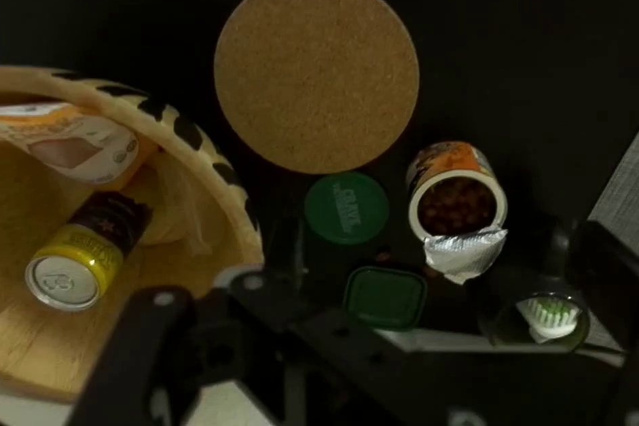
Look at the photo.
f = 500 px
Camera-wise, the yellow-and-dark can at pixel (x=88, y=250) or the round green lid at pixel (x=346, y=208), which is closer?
The yellow-and-dark can.
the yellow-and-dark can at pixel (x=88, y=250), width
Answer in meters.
About 0.06 m.
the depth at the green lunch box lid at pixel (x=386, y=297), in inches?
About 22 in.
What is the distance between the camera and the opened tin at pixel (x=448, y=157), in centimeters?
About 44 cm.
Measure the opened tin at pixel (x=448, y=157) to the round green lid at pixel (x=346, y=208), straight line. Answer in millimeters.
About 123 mm.
